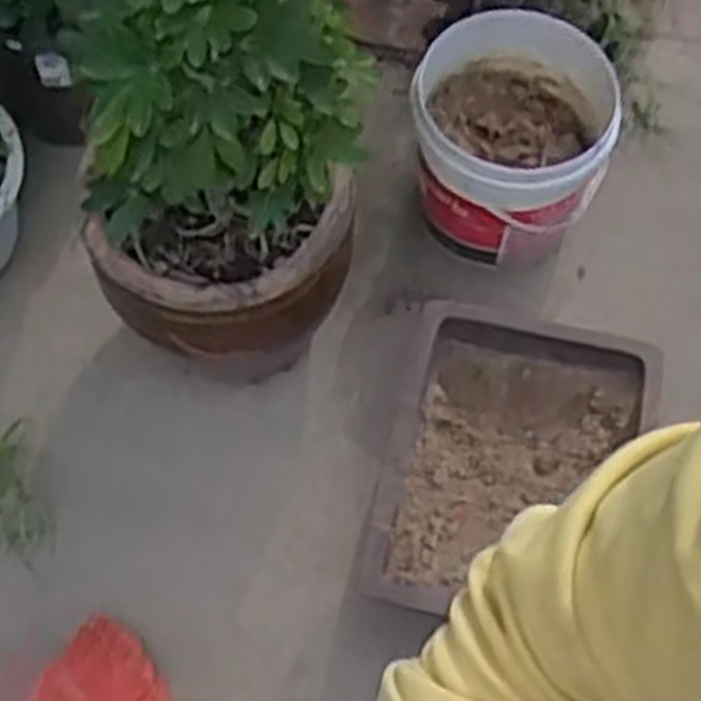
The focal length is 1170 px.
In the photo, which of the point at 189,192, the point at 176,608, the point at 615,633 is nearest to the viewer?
the point at 615,633

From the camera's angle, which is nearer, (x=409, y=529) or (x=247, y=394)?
(x=409, y=529)

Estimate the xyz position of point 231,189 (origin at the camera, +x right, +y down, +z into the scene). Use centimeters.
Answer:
(-13.0, -17.4, 131.1)

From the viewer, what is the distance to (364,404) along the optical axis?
1607 mm

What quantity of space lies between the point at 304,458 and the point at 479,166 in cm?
44.4

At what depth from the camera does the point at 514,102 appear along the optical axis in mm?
1654

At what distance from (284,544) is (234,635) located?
134mm

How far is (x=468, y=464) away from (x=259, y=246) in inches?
15.00

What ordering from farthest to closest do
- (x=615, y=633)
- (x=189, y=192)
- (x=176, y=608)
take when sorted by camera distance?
(x=176, y=608)
(x=189, y=192)
(x=615, y=633)

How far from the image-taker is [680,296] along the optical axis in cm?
178.0

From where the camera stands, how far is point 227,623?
1463 millimetres

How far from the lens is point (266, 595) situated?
148.1 centimetres

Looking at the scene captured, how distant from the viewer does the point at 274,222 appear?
4.404ft

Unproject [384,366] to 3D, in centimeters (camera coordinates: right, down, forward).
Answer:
(4.8, 2.5, 163.8)

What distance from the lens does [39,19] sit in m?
1.593

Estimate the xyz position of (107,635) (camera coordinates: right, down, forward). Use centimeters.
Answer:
(-29.1, 34.3, 138.9)

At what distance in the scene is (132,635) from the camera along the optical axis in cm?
145.1

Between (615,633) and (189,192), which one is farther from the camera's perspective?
(189,192)

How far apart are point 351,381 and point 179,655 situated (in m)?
0.437

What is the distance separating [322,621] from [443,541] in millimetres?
185

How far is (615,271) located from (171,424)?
0.702 metres

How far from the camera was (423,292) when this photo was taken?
171.0 centimetres
